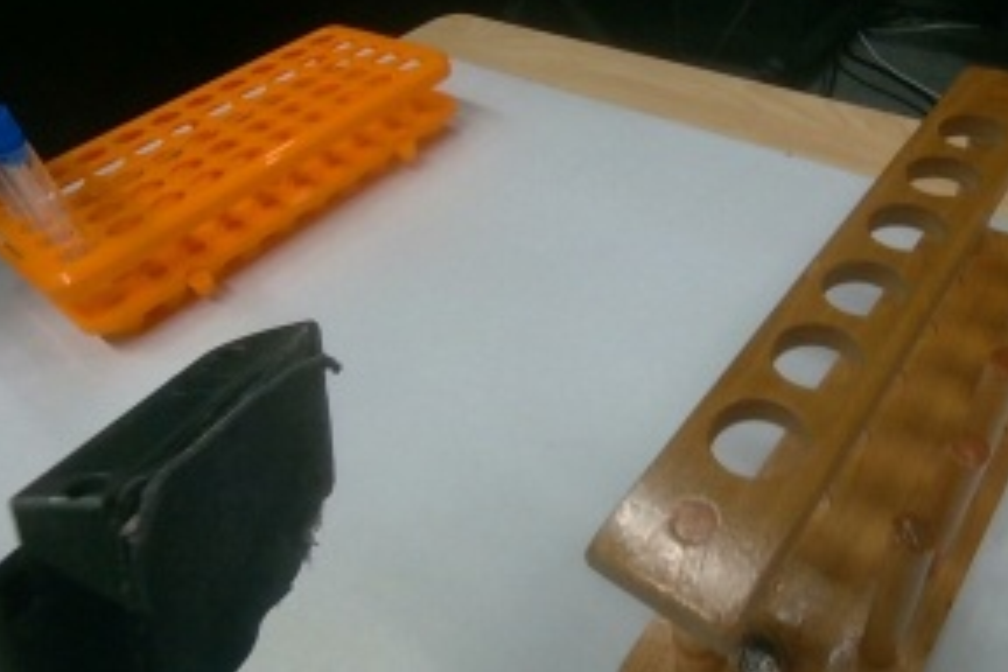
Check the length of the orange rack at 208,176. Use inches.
Taking its longest dimension, the orange rack at 208,176 measures about 9.2 inches.
